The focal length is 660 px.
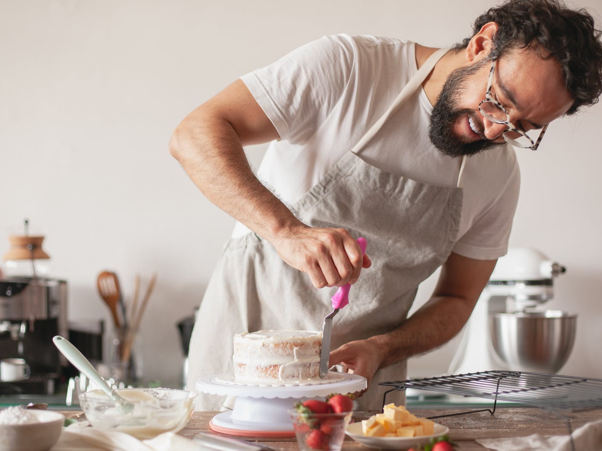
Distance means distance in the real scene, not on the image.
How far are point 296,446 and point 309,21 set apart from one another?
6.42 ft

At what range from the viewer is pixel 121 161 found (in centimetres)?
251

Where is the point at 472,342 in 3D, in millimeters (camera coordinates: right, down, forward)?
(567, 385, 2173)

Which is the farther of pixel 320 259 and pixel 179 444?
pixel 320 259

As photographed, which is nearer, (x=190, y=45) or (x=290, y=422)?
(x=290, y=422)

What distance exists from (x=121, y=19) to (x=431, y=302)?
1670 mm

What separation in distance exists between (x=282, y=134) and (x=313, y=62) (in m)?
0.16

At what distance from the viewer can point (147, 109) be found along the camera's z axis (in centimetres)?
252

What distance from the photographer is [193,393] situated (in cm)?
97

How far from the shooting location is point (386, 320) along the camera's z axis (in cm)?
148

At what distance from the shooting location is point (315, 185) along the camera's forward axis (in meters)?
1.39

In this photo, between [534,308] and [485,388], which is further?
[534,308]

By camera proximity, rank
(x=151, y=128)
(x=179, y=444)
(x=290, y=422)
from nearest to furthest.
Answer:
(x=179, y=444) → (x=290, y=422) → (x=151, y=128)

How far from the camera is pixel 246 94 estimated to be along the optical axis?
1293 mm

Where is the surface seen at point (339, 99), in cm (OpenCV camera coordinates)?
(8, -26, 137)

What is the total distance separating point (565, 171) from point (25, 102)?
2.10 metres

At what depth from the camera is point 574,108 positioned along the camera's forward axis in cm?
130

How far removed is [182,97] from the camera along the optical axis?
2.52 m

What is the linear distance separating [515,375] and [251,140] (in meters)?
0.67

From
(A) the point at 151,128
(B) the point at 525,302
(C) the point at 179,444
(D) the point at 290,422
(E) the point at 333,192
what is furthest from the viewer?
(A) the point at 151,128

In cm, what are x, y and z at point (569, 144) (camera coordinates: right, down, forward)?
(104, -31, 255)

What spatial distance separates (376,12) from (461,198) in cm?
132

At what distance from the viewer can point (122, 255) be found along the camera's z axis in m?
2.50
